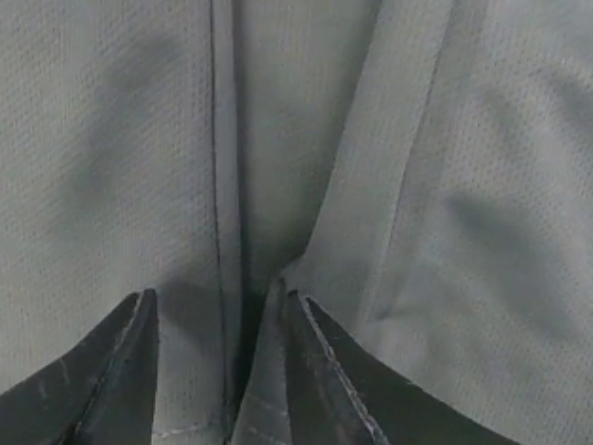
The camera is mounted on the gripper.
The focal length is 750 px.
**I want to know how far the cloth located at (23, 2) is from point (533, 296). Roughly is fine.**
About 120mm.

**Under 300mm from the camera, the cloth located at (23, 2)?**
Yes.

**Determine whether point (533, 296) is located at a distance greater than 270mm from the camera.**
No.

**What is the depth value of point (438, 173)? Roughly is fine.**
About 153mm.

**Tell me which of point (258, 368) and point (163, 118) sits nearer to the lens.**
Point (163, 118).

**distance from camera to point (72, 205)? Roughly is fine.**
About 156mm.

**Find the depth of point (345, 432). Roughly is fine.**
About 80mm.

